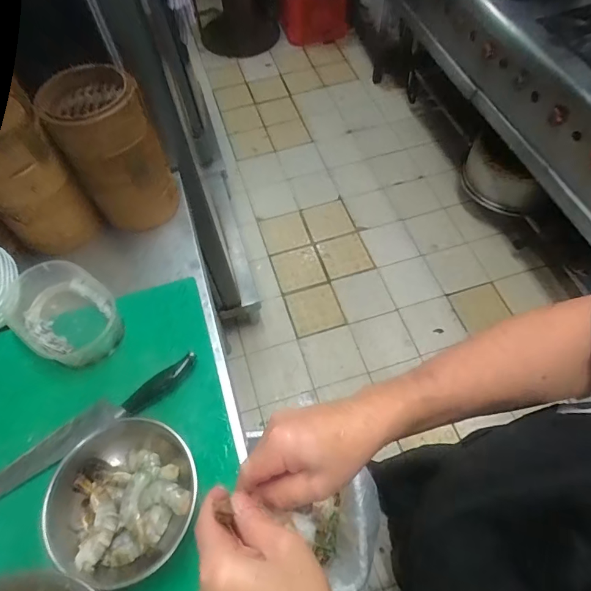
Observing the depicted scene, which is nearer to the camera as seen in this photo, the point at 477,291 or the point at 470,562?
the point at 470,562

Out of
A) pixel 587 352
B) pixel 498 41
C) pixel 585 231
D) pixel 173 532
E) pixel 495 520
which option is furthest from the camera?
pixel 498 41

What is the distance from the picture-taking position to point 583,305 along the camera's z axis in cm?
35.8

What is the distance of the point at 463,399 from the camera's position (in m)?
0.357

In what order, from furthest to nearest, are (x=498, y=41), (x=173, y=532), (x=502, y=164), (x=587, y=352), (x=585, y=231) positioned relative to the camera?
(x=502, y=164), (x=498, y=41), (x=585, y=231), (x=173, y=532), (x=587, y=352)

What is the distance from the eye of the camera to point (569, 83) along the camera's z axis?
1.027 meters

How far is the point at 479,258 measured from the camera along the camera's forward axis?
1738mm

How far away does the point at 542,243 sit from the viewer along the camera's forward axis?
164.7 centimetres

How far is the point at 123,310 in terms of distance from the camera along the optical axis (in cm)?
68.5

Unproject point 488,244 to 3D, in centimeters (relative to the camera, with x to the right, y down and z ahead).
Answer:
(81.7, -21.5, 176.2)

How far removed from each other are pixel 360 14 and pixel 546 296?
1.927 meters

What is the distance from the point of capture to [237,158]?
207.4 centimetres

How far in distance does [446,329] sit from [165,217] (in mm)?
1171

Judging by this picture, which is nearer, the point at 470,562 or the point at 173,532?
the point at 470,562

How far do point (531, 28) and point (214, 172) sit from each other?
1.177 metres

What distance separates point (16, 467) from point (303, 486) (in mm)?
447

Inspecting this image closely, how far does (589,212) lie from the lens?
3.337ft

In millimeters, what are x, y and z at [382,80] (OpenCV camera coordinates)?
(511, -1266, 2458)

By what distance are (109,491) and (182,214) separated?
1.624 feet

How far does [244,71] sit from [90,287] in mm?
2147

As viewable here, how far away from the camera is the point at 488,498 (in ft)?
0.976

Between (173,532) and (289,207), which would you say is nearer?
(173,532)

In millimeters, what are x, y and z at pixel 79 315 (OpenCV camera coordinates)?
(-349, 32, 676)
